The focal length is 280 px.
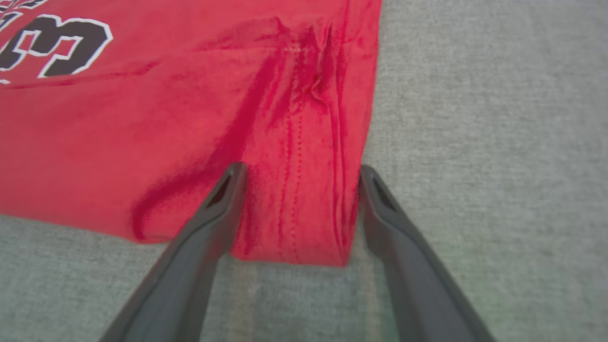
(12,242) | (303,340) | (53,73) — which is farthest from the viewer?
(53,73)

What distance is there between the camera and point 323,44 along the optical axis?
0.119 m

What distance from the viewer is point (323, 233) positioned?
0.092 m

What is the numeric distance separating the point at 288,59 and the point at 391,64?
0.144 feet

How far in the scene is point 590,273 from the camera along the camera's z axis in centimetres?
8.0

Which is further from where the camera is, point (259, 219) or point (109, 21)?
point (109, 21)

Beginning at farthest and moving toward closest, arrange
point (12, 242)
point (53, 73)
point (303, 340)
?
1. point (53, 73)
2. point (12, 242)
3. point (303, 340)

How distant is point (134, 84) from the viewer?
12.4cm

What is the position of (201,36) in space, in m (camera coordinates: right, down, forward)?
(-0.051, -0.066, 0.133)

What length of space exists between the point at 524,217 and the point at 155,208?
0.416ft

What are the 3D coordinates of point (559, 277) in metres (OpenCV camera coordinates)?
(0.075, 0.032, 0.081)

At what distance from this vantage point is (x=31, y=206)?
0.109 m

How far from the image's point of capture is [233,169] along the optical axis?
0.097 metres

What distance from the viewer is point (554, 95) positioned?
10.3 centimetres

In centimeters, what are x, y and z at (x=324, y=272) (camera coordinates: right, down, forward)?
(0.6, 3.1, 8.8)

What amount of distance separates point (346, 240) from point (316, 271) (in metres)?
0.014

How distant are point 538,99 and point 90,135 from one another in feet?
0.599

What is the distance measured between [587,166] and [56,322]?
188 mm

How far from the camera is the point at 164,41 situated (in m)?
0.138

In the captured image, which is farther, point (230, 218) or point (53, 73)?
point (53, 73)

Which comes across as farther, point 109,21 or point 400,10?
point 109,21

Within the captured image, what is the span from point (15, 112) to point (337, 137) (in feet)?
0.507

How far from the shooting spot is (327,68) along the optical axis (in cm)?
11.6
